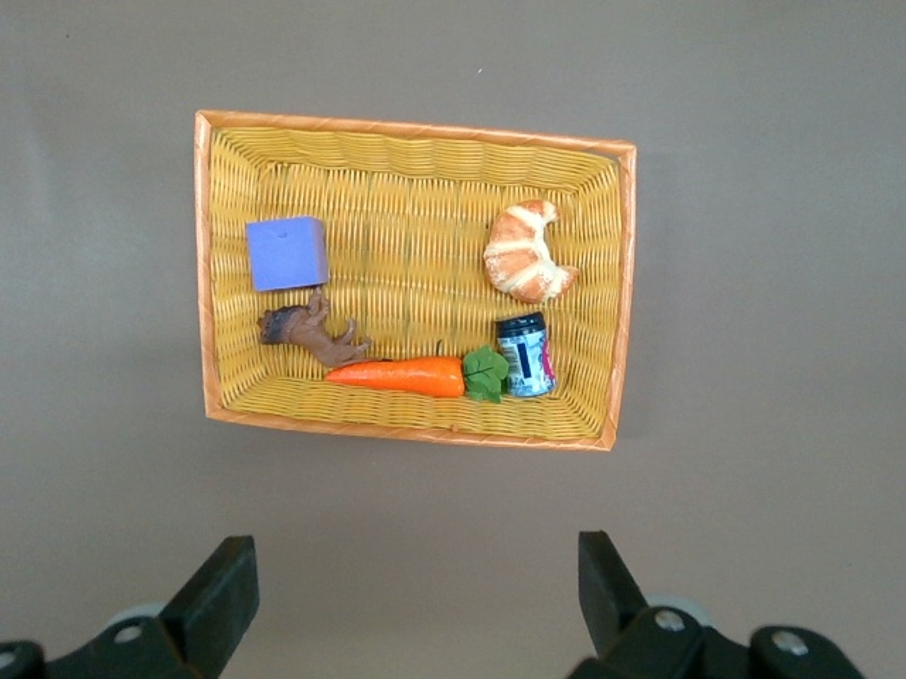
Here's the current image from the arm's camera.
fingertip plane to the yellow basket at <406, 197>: 16 inches
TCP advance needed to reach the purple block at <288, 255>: 14 inches
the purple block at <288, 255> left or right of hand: left
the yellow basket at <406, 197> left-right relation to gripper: left
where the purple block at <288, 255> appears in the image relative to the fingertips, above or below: above
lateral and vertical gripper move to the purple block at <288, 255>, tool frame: left by 5 inches; up by 4 inches
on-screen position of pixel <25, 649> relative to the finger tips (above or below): below
